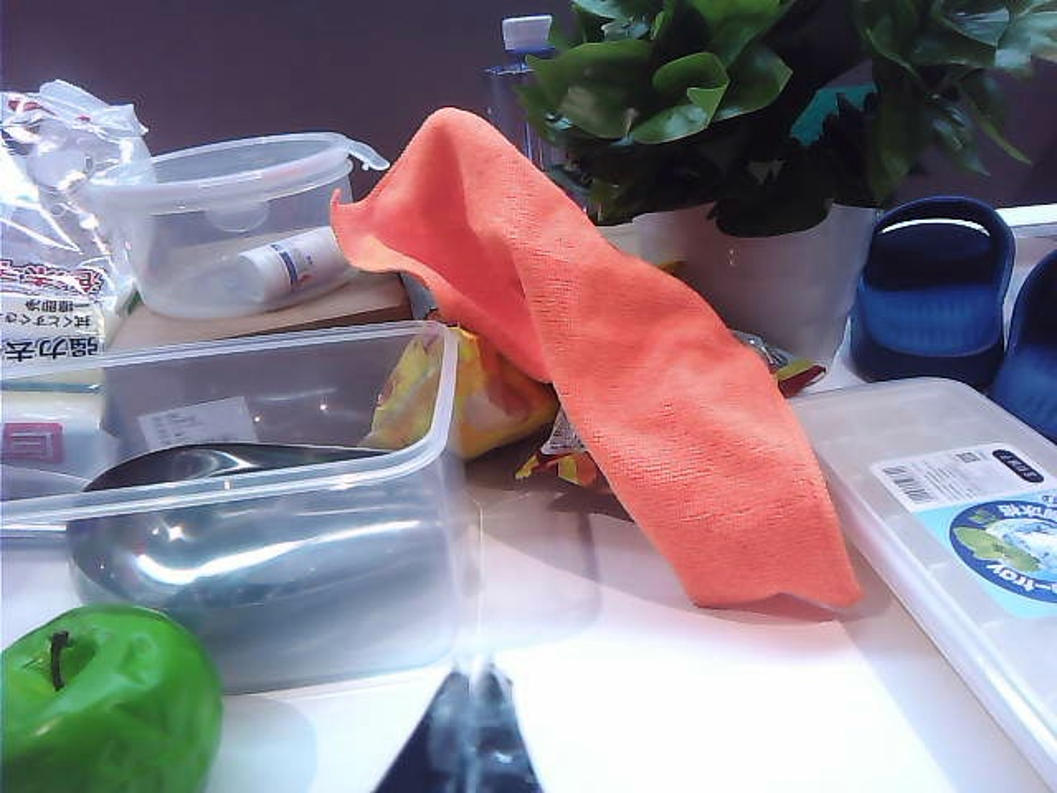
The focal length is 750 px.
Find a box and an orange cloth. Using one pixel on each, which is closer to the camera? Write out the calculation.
Box: at (309, 574), depth ≈ 28.4 cm
Orange cloth: at (691, 433), depth ≈ 31.3 cm
Depths: 28.4 < 31.3
Closer to the camera: box
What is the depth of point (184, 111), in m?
0.660
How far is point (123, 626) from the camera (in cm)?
25.0
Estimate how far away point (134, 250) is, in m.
0.447
